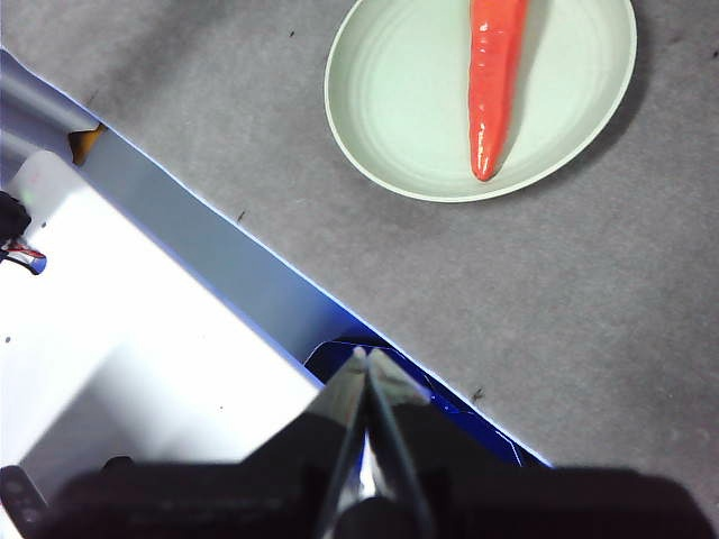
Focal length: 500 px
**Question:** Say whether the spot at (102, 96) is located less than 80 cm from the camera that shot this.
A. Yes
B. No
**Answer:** A

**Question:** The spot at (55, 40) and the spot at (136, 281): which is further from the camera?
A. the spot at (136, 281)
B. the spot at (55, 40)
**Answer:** B

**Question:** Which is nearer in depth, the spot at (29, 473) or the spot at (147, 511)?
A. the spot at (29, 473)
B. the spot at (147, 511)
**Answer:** B

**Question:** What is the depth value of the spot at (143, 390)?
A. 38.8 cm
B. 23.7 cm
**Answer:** A

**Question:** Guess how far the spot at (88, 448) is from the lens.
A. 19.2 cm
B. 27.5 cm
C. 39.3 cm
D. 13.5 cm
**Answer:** C

